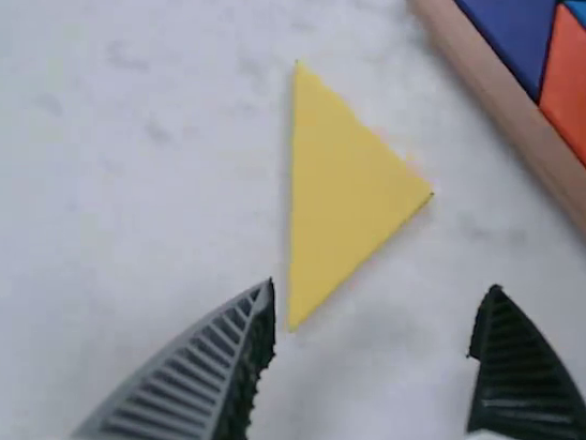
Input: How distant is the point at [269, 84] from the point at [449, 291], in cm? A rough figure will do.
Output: 10 cm
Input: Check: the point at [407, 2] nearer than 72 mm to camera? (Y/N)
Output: N
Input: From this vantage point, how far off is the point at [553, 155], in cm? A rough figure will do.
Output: 15 cm
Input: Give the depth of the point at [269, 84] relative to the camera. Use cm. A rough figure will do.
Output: 18 cm
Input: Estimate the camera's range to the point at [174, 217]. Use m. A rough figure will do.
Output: 0.18 m
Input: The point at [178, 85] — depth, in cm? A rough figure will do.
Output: 18 cm
